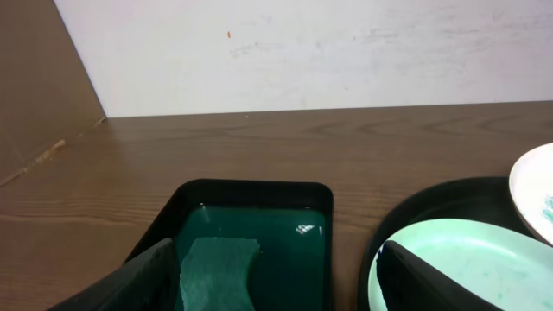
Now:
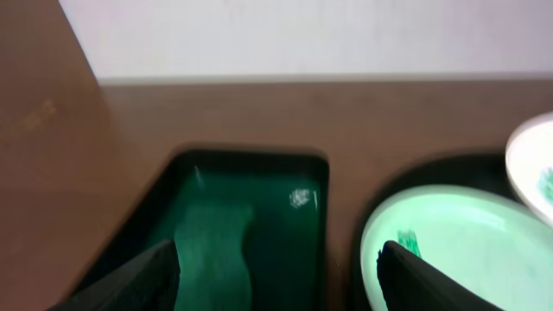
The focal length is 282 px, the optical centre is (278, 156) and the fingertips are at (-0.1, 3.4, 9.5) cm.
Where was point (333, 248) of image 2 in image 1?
[341, 282]
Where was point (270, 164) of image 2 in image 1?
[274, 195]
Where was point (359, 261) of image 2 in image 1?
[366, 291]
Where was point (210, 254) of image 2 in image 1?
[215, 291]
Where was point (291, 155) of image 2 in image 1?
[295, 186]
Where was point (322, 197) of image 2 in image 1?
[327, 228]
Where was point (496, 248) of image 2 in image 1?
[507, 276]
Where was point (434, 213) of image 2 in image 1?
[441, 243]
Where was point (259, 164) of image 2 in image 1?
[264, 195]
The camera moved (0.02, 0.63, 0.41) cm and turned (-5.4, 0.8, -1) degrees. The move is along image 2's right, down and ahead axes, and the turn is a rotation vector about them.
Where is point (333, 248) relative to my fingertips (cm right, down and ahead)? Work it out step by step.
In image 1: (341, 282)
Lens distortion: small
With the camera's turn undone = (341, 282) rotated by (5.4, -0.8, 1) degrees = (333, 252)
Shift in y = 252 - 248 = 4 px, too small to triangulate
Estimated depth ~ 26.8 cm
Right of the camera = (x - centre x) * depth / focal length = (333 - 278) * 26.8 / 282 = 5.2 cm
Down from the camera = (y - centre y) * depth / focal length = (248 - 156) * 26.8 / 282 = 8.7 cm
From the fingertips = (right, down, depth) - fingertips = (5.2, 8.7, 26.8) - (-0.1, 3.4, 9.5) = (5.3, 5.3, 17.3) cm
If I closed now, would that point be between the fingertips? no
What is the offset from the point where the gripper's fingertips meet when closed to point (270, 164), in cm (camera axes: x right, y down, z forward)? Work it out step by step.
In image 1: (274, 195)
Lens distortion: small
With the camera's turn undone = (274, 195) rotated by (5.4, -0.8, 1) degrees = (270, 168)
Shift in y = 168 - 164 = 4 px, too small to triangulate
Estimated depth ~ 33.9 cm
Right of the camera = (x - centre x) * depth / focal length = (270 - 278) * 33.9 / 282 = -1.0 cm
Down from the camera = (y - centre y) * depth / focal length = (164 - 156) * 33.9 / 282 = 1.0 cm
From the fingertips = (right, down, depth) - fingertips = (-1.0, 1.0, 33.9) - (-0.1, 3.4, 9.5) = (-0.9, -2.4, 24.4) cm
If I closed now, would that point be between the fingertips? no
